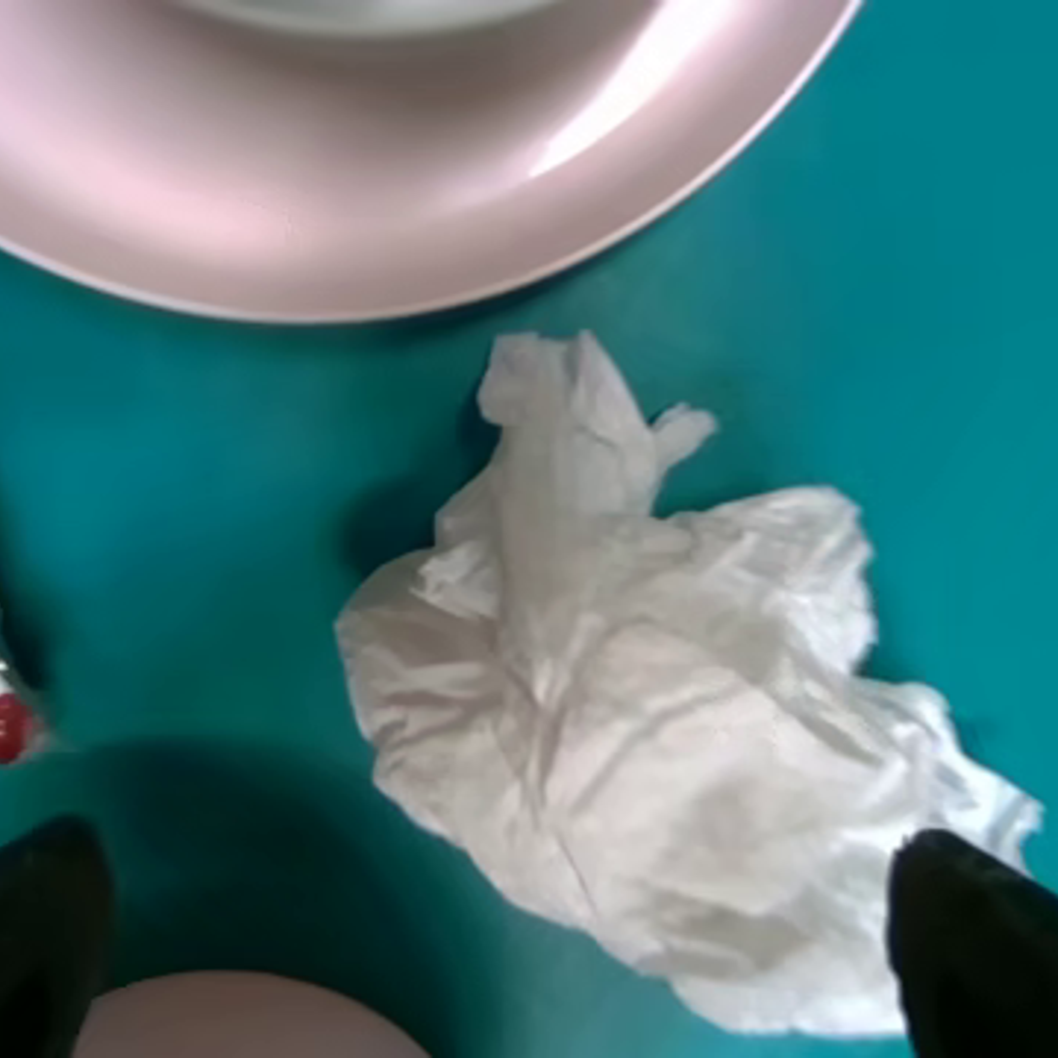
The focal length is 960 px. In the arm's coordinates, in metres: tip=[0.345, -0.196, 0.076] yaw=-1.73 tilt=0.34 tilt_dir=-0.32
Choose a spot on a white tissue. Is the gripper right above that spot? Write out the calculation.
White tissue: pixel (630, 730)
Spot straight below the gripper: (481, 733)
Offset right in the picture ≈ 0.021 m
Offset up in the picture ≈ 0.001 m
Picture right, in the arm's axes = (cos(yaw), sin(yaw)) = (cos(-1.73), sin(-1.73)) = (-0.159, -0.987)
Picture up, in the arm's axes = (-sin(yaw), cos(yaw)) = (0.987, -0.159)
Move = offset right × picture right + offset up × picture up = 0.021 × (-0.159, -0.987) + 0.001 × (0.987, -0.159) = (-0.002, -0.021) m
Goal = tip + move = (0.345, -0.196) + (-0.002, -0.021) = (0.343, -0.217) m
Length of the move = √((-0.002)² + (-0.021)²) = 0.021 m
Lined up (within 0.02 m)? 0.021 ≥ 0.02, so no
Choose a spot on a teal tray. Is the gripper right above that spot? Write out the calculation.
Teal tray: pixel (988, 304)
Spot straight below the gripper: (481, 733)
Offset right in the picture ≈ 0.090 m
Offset up in the picture ≈ 0.066 m
Picture right, in the arm's axes = (cos(yaw), sin(yaw)) = (cos(-1.73), sin(-1.73)) = (-0.159, -0.987)
Picture up, in the arm's axes = (-sin(yaw), cos(yaw)) = (0.987, -0.159)
Move = offset right × picture right + offset up × picture up = 0.090 × (-0.159, -0.987) + 0.066 × (0.987, -0.159) = (0.051, -0.099) m
Goal = tip + move = (0.345, -0.196) + (0.051, -0.099) = (0.396, -0.295) m
Length of the move = √(0.051² + (-0.099)²) = 0.111 m
Lined up (within 0.02 m)? 0.111 ≥ 0.02, so no
